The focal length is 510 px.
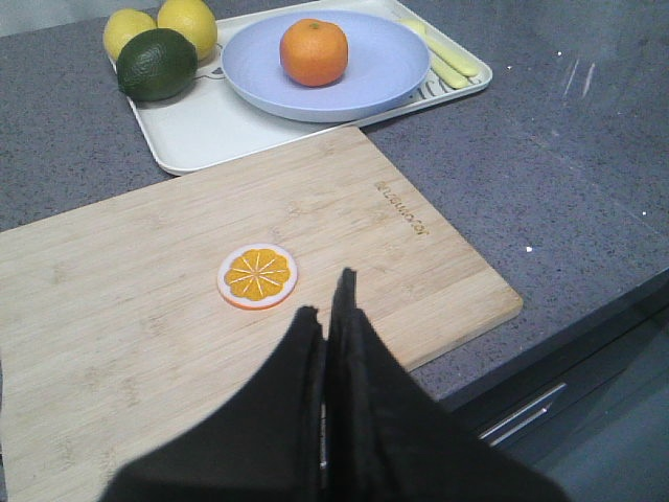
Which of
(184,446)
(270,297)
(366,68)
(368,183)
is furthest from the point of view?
(366,68)

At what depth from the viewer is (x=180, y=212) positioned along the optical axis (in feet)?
1.349

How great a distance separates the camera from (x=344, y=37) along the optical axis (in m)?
0.533

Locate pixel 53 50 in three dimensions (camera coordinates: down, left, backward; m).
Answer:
(-0.209, 0.333, -0.611)

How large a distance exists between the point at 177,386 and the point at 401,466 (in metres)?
0.279

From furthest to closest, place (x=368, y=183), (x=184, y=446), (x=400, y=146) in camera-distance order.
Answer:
(x=400, y=146) > (x=368, y=183) > (x=184, y=446)

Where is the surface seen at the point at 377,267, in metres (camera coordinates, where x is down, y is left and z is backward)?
(0.029, -0.031, -0.378)

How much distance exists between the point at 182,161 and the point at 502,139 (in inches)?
12.10

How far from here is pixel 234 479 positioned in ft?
0.183

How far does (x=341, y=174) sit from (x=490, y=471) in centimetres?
39.7

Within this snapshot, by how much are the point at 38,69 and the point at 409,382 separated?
0.639 m

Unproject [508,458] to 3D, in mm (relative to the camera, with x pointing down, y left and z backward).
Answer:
(29, -22, -65)

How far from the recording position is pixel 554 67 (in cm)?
60.1

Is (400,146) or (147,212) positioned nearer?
(147,212)

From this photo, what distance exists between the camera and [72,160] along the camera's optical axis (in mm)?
475

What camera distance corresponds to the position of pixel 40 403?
0.301 m

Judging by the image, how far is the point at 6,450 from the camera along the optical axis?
28.2cm

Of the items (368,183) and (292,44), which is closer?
(368,183)

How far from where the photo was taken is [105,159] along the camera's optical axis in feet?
1.568

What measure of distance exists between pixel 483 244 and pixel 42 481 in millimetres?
329

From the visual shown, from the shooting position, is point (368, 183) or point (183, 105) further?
point (183, 105)

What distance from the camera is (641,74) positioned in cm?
58.8

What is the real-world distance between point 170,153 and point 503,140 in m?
0.319
